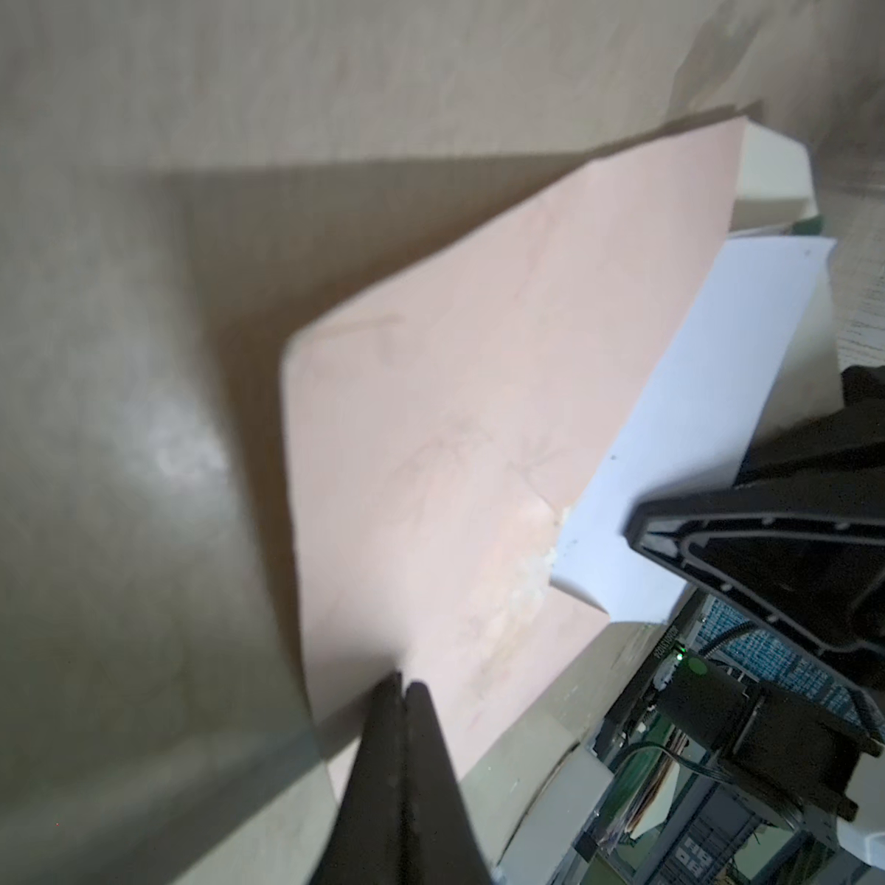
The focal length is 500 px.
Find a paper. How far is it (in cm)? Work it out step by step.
Location: (678, 450)
Endpoints: (601, 607), (771, 237)
Size in pixels = sqrt((771 - 601)^2 + (607 - 237)^2) = 407 px
True size: about 11.0 cm
Distance = focal length * true size / size in pixels = 500 * 11.0 / 407 = 13.5 cm
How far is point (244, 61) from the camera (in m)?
0.036
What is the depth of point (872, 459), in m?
0.137
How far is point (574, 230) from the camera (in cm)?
7.1
